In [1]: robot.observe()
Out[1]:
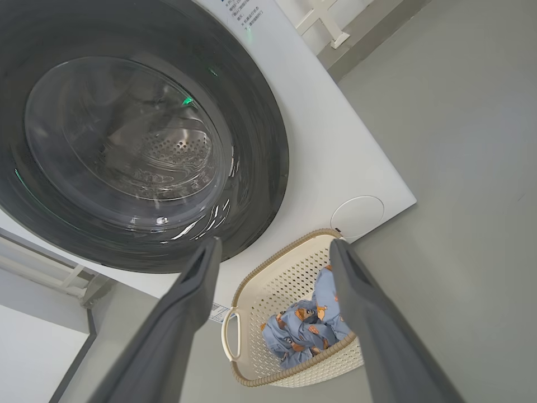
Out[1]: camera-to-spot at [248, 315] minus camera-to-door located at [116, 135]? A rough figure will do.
~12 cm

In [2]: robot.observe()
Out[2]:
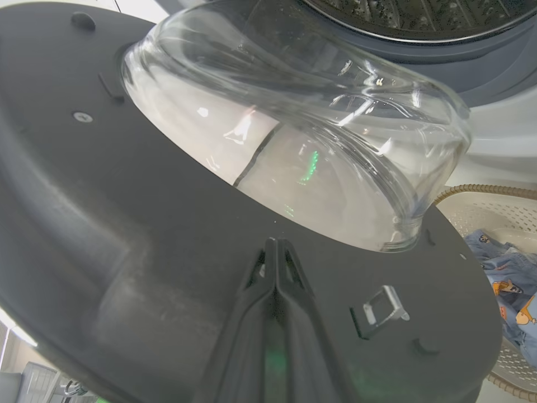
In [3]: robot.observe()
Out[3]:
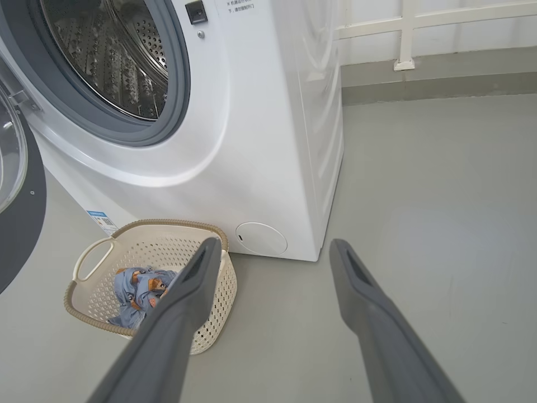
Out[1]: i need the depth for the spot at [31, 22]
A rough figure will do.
~27 cm

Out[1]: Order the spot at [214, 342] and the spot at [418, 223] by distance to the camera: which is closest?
the spot at [418, 223]

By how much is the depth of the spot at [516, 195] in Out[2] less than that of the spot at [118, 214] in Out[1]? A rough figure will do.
13 cm

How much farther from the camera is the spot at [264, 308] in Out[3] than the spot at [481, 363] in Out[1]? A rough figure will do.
16 cm

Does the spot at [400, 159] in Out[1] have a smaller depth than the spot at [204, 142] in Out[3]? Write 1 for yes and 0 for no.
0

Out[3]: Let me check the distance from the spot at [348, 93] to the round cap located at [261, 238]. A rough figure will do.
~73 cm

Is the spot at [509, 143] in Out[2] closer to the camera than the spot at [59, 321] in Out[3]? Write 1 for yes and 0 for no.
1

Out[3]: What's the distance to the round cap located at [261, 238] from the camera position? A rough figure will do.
~53 cm

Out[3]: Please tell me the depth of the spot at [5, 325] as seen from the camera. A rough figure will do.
~62 cm

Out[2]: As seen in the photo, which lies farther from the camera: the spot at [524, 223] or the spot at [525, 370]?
the spot at [524, 223]

